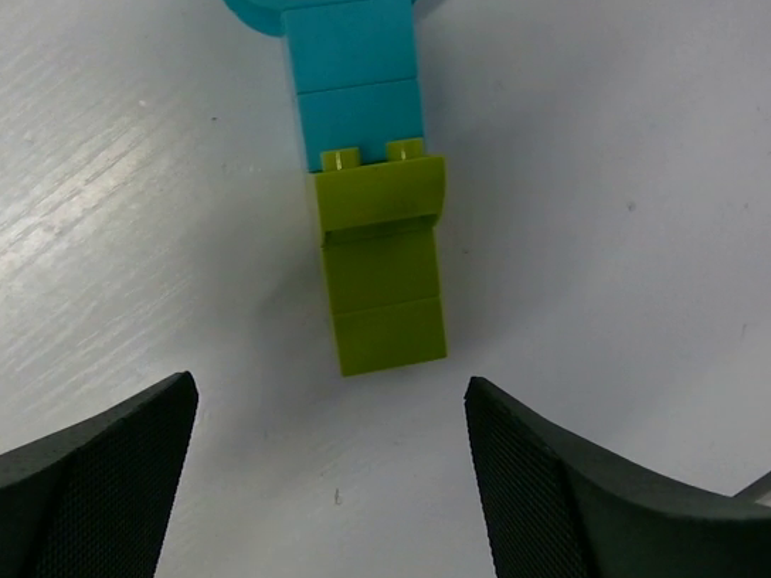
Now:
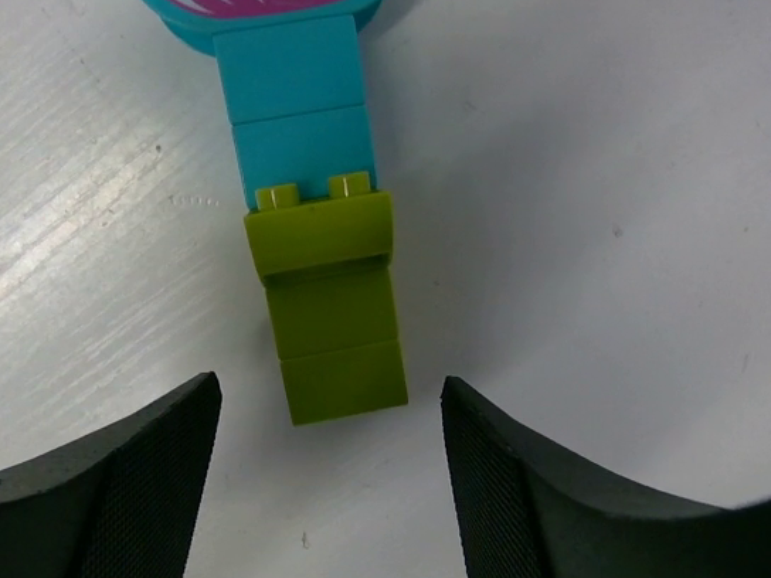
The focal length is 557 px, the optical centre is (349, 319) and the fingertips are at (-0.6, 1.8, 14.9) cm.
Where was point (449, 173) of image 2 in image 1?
[481, 146]
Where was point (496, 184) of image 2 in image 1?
[522, 158]
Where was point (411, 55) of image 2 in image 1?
[447, 40]
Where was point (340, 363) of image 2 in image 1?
[390, 315]
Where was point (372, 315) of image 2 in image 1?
[419, 271]
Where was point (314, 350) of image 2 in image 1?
[363, 305]
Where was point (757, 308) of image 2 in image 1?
[755, 279]
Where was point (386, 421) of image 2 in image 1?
[425, 375]
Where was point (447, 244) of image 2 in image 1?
[477, 212]
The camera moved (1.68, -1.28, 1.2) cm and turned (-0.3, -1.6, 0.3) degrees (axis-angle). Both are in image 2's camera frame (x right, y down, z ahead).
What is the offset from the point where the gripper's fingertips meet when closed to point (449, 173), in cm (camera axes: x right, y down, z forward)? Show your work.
In image 1: (481, 146)
Lens distortion: small
With the camera's turn undone = (481, 146) rotated by (0.3, 1.6, -0.3) degrees = (497, 141)
Shift in x = 497 - 449 = 48 px
Pixels from centre = 497 - 349 = 148 px
Depth = (focal length * move right - pixels from centre * move ahead) / shift = (557 * 1.68 - 148 * 1.2) / 48 = (935.76 - 177.6) / 48 = 758.16 / 48 = 15.8 cm
Right of the camera = (x - centre x) * depth / focal length = (449 - 349) * 15.8 / 557 = 2.8 cm
Down from the camera = (y - centre y) * depth / focal length = (173 - 319) * 15.8 / 557 = -4.1 cm
Offset = (right, down, depth) - fingertips = (2.8, -4.1, 15.8) - (-0.6, 1.8, 14.9) = (3.4, -5.9, 0.9) cm
Is that point where the fingertips would close? no
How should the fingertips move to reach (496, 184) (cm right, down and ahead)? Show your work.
In image 1: (522, 158)
Lens distortion: small
With the camera's turn undone = (522, 158) rotated by (0.3, 1.6, -0.3) degrees = (539, 152)
Shift in x = 539 - 496 = 43 px
Pixels from centre = 539 - 349 = 190 px
Depth = (focal length * move right - pixels from centre * move ahead) / shift = (557 * 1.68 - 190 * 1.2) / 43 = (935.76 - 228) / 43 = 707.76 / 43 = 16.5 cm
Right of the camera = (x - centre x) * depth / focal length = (496 - 349) * 16.5 / 557 = 4.4 cm
Down from the camera = (y - centre y) * depth / focal length = (184 - 319) * 16.5 / 557 = -4.0 cm
Offset = (right, down, depth) - fingertips = (4.4, -4.0, 16.5) - (-0.6, 1.8, 14.9) = (5.0, -5.8, 1.6) cm
Is that point where the fingertips would close? no
